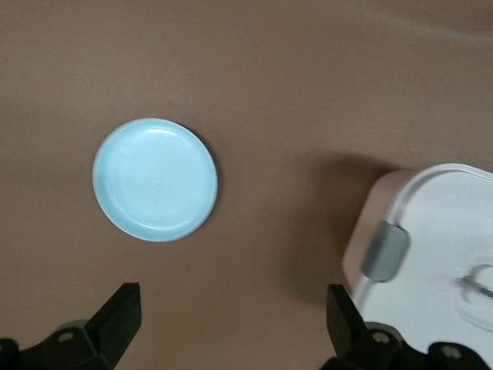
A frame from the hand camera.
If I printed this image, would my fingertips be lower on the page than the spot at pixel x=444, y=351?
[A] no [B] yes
A
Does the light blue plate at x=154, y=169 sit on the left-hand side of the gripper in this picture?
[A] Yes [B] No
A
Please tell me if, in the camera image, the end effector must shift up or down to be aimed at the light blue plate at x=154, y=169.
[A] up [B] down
A
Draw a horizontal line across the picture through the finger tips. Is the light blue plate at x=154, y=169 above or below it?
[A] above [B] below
A
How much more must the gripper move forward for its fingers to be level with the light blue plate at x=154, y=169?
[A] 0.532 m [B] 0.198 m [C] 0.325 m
C
